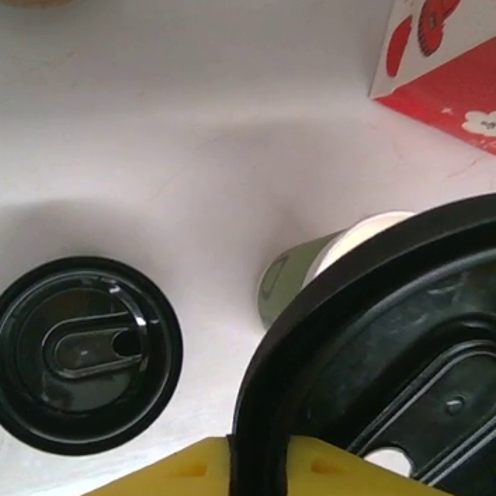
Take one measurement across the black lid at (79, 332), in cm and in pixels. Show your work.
Real size ≈ 8.9 cm
Edges: (79, 257), (79, 454)
Size in pixels = 454 - 257 = 197 px
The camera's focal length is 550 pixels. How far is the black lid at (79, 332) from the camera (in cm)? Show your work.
Depth = focal length * real size / size in pixels = 550 * 8.9 / 197 = 24.8 cm
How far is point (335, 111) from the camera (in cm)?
34.9
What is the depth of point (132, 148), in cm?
31.1
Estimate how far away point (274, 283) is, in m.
0.303
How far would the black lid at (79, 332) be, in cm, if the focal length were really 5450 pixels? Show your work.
Depth = focal length * real size / size in pixels = 5450 * 8.9 / 197 = 246.2 cm
